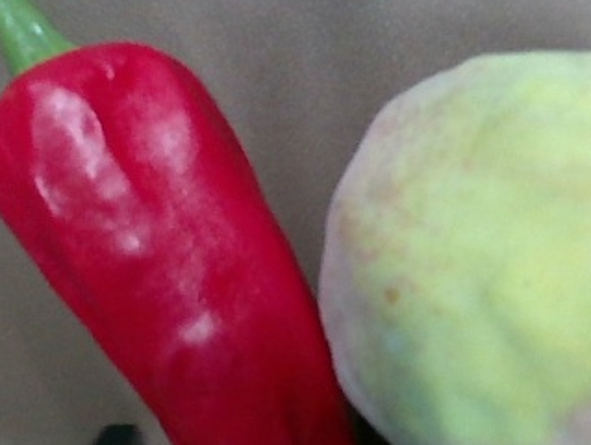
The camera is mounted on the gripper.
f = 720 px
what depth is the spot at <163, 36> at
It's 14.0cm away.
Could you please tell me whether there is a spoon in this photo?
No, there isn't.
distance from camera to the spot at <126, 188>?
Its depth is about 10.9cm.
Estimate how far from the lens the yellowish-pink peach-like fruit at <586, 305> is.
About 7.3cm.
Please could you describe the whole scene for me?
A glossy red pepper with a green stem lies diagonally on the left, on a plain greyish-brown surface. To its right is a rounded, pale yellow-green object with pinkish edges, partly cut off by the frame. A small dark shape is just visible at the bottom edge on the left.
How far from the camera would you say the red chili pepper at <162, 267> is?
Close to 11.0cm.
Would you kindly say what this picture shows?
It shows a close-up of a shiny red pepper beside a round, pale yellow-green and pinkish item that looks like a fruit.
